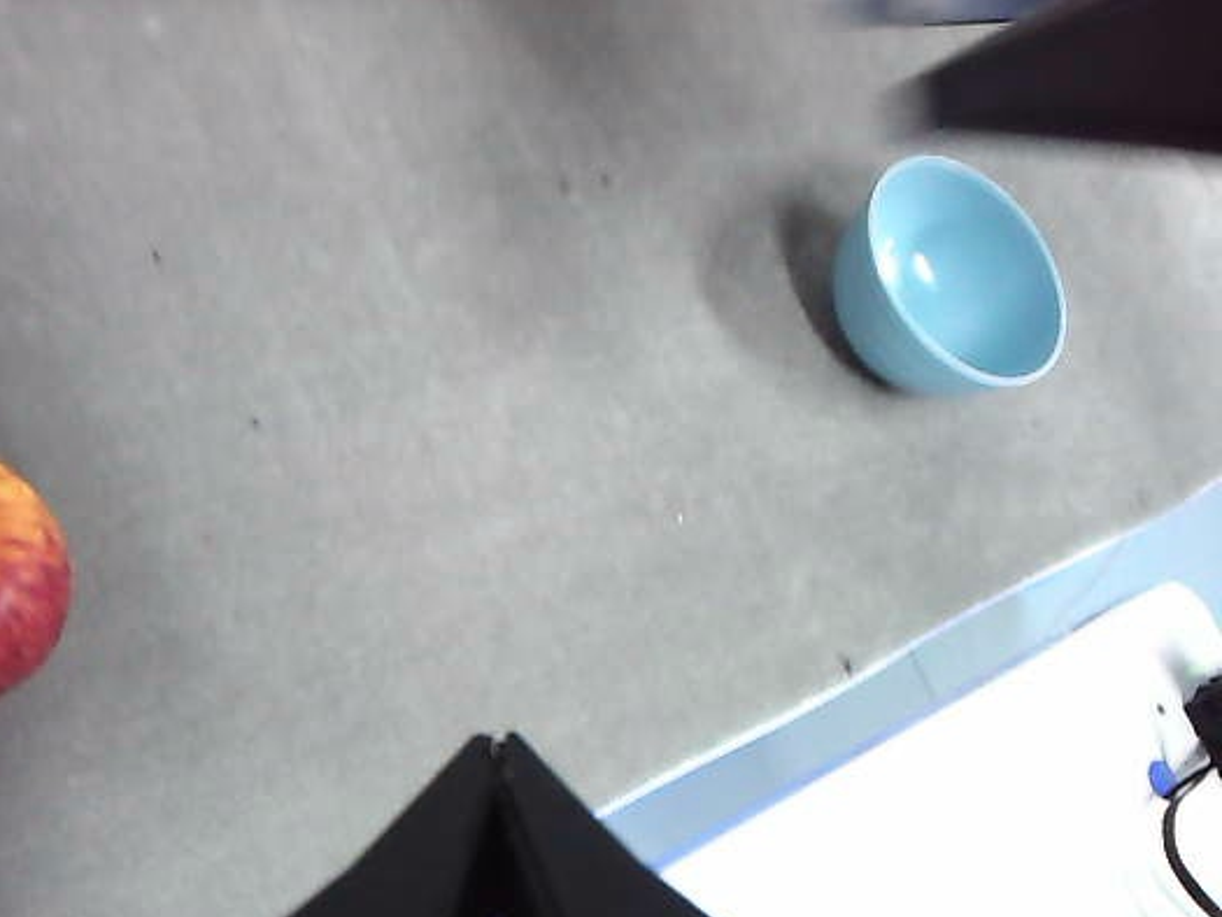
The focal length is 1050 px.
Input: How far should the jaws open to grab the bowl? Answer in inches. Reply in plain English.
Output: The width of the bowl is 4.6 inches.
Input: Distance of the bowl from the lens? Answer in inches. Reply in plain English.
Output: The z-distance from the camera to the bowl is 21.9 inches.
